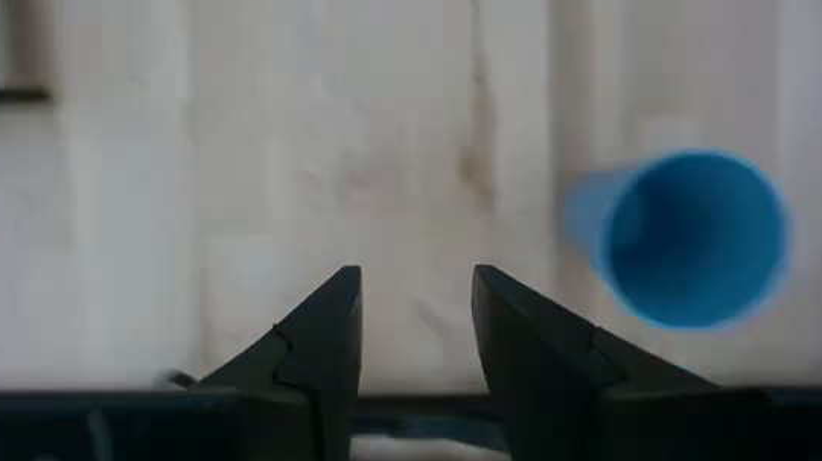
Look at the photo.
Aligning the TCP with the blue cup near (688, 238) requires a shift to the right.
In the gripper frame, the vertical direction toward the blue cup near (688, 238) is down.
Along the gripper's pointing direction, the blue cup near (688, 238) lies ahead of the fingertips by 15.1 centimetres.
